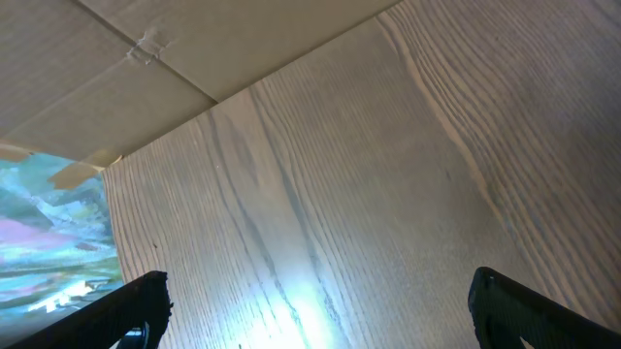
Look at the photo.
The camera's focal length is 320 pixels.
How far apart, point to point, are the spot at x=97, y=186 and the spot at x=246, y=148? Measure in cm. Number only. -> 24.4
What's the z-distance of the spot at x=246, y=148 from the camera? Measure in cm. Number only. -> 40.8
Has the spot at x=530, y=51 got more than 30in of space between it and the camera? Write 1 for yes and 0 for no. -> 0
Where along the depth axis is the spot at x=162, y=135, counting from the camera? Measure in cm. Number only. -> 45.0
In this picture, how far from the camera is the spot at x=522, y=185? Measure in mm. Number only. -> 314
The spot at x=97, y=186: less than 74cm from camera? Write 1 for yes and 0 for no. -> 1
